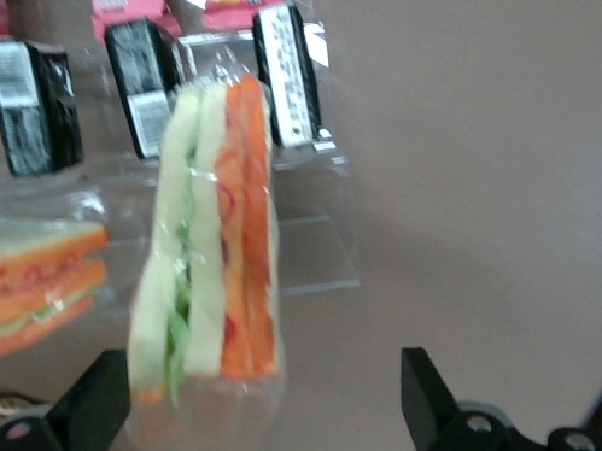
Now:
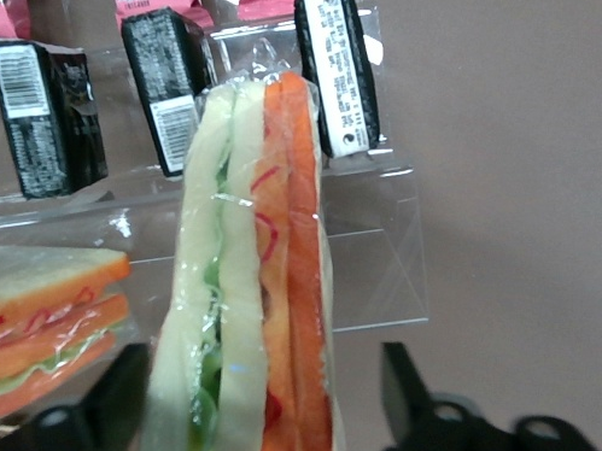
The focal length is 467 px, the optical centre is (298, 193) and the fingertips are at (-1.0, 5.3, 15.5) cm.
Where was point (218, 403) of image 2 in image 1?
[189, 323]
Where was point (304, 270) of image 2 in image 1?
[255, 229]
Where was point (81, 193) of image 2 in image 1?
[61, 175]
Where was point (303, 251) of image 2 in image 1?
[255, 215]
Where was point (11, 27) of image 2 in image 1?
out of view
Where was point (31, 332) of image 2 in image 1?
[27, 285]
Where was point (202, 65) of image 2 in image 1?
[172, 66]
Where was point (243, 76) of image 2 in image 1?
[208, 78]
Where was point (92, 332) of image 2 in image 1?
[76, 290]
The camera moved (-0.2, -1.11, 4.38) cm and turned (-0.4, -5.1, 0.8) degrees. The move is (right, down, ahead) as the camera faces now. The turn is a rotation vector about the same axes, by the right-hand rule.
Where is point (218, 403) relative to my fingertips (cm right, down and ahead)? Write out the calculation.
In image 1: (189, 323)
Lens distortion: small
Without the rotation = (189, 323) rotated by (0.4, 5.1, -0.8) degrees = (234, 319)
Disparity in y = 319 - 403 = -84 px
Pixels from centre = 319 - 193 = 126 px
Depth = (focal length * move down - pixels from centre * move ahead) / disparity = (467 * (-1.11) - 126 * 4.38) / (-84) = (-518.37 - 551.88) / (-84) = -1070.25 / (-84) = 12.7 cm
Right of the camera = (x - centre x) * depth / focal length = (218 - 298) * 12.7 / 467 = -2.2 cm
Down from the camera = (y - centre y) * depth / focal length = (403 - 193) * 12.7 / 467 = 5.7 cm
From the fingertips = (right, down, depth) - fingertips = (-2.2, 5.7, 12.7) - (-1.0, 5.3, 15.5) = (-1.2, 0.4, -2.8) cm
Would the fingertips close on that exact spot? maybe
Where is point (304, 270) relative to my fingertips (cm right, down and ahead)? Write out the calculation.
In image 1: (255, 229)
Lens distortion: small
Without the rotation = (255, 229) rotated by (0.4, 5.1, -0.8) degrees = (297, 226)
Disparity in y = 226 - 270 = -44 px
Pixels from centre = 226 - 193 = 33 px
Depth = (focal length * move down - pixels from centre * move ahead) / disparity = (467 * (-1.11) - 33 * 4.38) / (-44) = (-518.37 - 144.54) / (-44) = -662.91 / (-44) = 15.1 cm
Right of the camera = (x - centre x) * depth / focal length = (304 - 298) * 15.1 / 467 = 0.2 cm
Down from the camera = (y - centre y) * depth / focal length = (270 - 193) * 15.1 / 467 = 2.5 cm
From the fingertips = (right, down, depth) - fingertips = (0.2, 2.5, 15.1) - (-1.0, 5.3, 15.5) = (1.2, -2.8, -0.4) cm
Would the fingertips close on that exact spot? no
